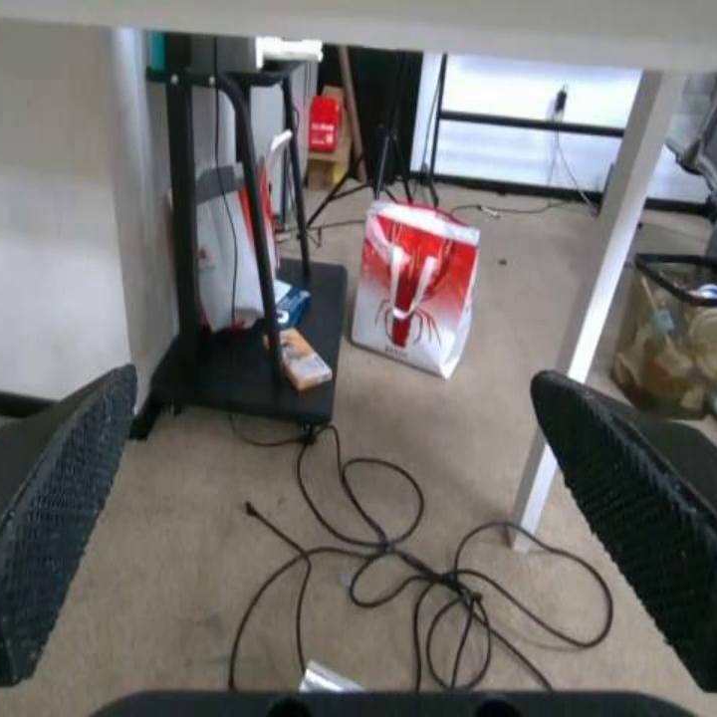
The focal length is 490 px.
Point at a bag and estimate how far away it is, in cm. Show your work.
Position in the image: (417, 275)
Endpoints: (360, 282), (470, 297)
Size in pixels = sqrt((470 - 360)^2 + (297 - 282)^2) = 111 px
Real size: about 29.3 cm
Depth = focal length * real size / size in pixels = 490 * 29.3 / 111 = 129.3 cm
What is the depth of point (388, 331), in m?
1.35
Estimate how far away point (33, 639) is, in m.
0.07
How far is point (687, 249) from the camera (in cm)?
227.5
